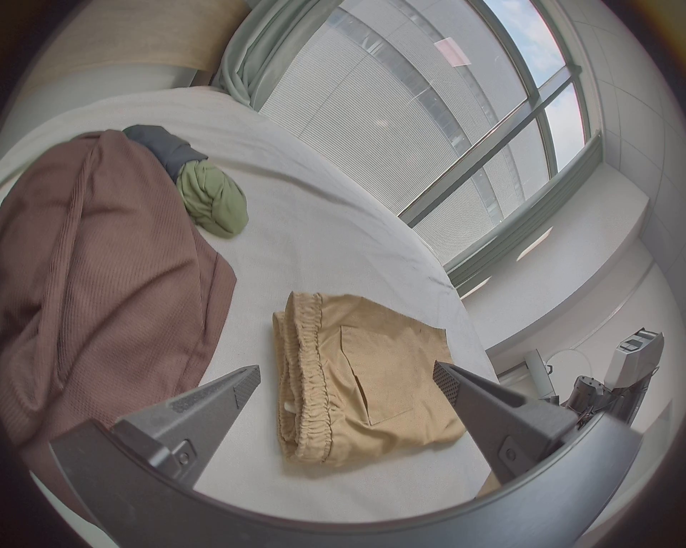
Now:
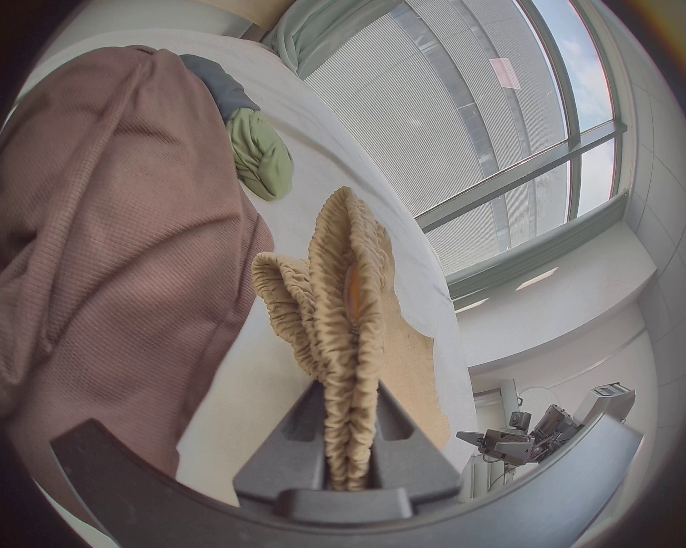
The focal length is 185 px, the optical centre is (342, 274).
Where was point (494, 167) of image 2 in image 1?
[467, 146]
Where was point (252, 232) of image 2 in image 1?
[212, 271]
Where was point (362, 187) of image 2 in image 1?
[331, 200]
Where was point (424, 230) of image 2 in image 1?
[411, 224]
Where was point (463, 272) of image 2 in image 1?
[461, 256]
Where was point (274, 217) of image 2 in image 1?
[234, 252]
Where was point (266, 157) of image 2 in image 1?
[216, 200]
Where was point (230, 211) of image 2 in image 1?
[184, 259]
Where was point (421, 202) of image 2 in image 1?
[404, 198]
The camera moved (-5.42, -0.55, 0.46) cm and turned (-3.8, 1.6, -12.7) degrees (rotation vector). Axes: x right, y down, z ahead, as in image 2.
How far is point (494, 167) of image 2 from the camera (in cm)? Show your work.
Match in image 1: (467, 146)
Lens distortion: too large to triangulate
Estimated depth ≈ 100.7 cm
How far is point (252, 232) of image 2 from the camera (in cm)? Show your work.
Match in image 1: (212, 271)
Lens distortion: too large to triangulate
Estimated depth ≈ 16.7 cm
